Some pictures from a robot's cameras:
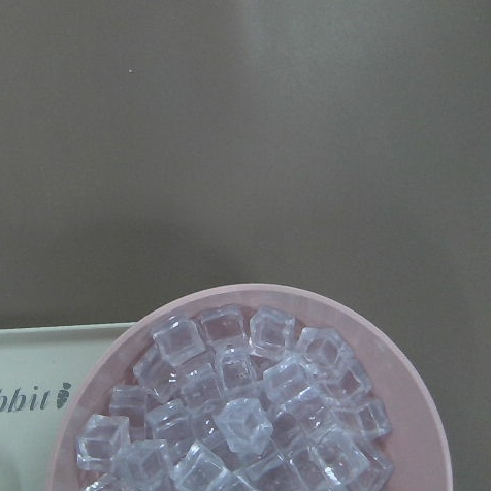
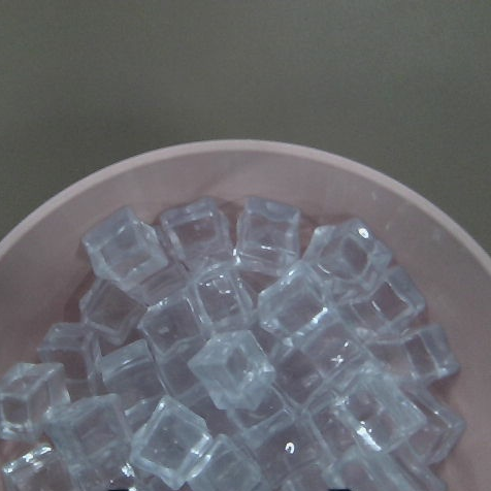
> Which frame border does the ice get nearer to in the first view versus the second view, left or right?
left
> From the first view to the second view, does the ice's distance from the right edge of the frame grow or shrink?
shrink
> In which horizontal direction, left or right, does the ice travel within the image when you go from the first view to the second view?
right
